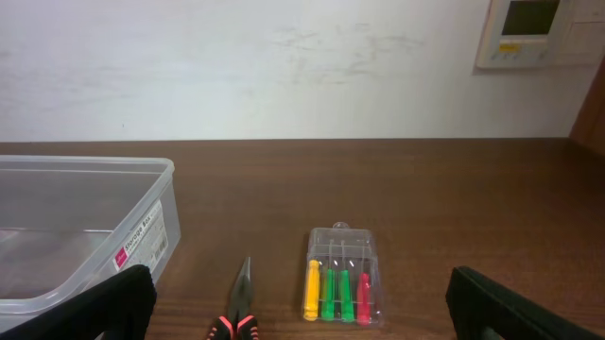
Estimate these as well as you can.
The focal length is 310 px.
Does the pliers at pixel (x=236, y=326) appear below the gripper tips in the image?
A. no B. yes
B.
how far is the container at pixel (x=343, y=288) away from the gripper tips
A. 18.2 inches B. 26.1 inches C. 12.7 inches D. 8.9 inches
D.
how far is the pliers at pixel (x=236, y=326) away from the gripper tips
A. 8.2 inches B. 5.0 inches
A.
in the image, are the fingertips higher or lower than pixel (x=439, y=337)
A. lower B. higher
B.
